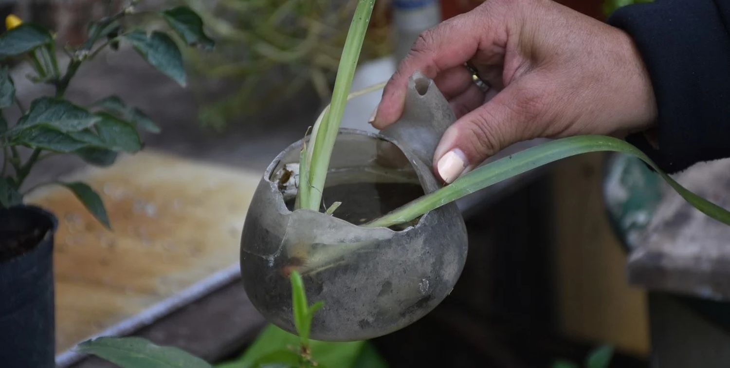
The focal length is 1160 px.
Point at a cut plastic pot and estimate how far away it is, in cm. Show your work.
Position in the image: (350, 250)
Endpoints: (278, 325), (453, 117)
Size in pixels = sqrt((453 - 278)^2 + (325 - 117)^2) = 272 px
Physical size ≈ 11.7 cm
Distance from the camera = focal length * physical size / size in pixels = 1160 * 11.7 / 272 = 49.9 cm
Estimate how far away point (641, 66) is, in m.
0.60
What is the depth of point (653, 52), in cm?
59.1
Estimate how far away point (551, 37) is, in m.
0.60
